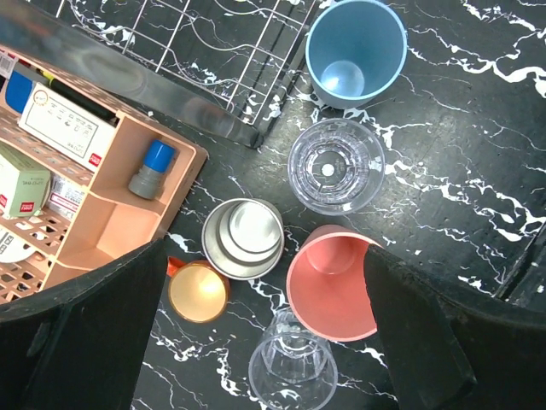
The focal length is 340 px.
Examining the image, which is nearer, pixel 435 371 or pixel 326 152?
pixel 435 371

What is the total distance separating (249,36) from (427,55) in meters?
0.193

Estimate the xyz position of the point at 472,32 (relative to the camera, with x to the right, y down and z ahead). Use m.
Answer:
(0.214, -0.182, 0.343)

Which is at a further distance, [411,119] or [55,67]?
[411,119]

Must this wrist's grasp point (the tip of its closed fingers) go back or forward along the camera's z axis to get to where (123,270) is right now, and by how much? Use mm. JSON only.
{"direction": "back", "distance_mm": 42}

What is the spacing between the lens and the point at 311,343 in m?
0.395

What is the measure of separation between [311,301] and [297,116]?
20.0 cm

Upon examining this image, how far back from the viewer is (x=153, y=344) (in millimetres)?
424

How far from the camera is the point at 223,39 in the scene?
0.374 meters

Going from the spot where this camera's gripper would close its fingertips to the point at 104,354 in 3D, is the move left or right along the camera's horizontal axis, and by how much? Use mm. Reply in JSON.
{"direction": "left", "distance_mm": 44}

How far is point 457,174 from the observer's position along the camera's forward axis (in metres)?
0.360

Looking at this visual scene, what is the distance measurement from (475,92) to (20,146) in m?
0.468

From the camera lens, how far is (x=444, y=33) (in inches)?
13.65

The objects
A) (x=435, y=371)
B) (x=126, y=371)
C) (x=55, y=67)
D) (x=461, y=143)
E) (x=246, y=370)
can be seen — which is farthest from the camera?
(x=246, y=370)

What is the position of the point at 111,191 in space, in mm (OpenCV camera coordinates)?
(-160, -16, 343)

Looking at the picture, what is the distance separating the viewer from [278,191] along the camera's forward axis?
0.385m

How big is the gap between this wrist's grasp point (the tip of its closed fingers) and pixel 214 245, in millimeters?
197

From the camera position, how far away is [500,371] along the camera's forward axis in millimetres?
61

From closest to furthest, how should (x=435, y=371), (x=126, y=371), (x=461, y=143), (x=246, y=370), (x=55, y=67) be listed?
(x=435, y=371)
(x=126, y=371)
(x=55, y=67)
(x=461, y=143)
(x=246, y=370)

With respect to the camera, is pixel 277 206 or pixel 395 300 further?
pixel 277 206

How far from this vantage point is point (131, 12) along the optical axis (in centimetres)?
38.3

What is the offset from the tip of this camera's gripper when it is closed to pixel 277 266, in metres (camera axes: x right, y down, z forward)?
(0.015, 0.050, 0.245)

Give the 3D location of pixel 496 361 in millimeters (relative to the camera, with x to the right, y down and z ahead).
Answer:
(43, 29, 61)

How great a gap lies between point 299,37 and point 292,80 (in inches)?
1.84

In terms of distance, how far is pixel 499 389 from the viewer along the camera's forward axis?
0.063 metres

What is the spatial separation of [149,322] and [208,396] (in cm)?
35.5
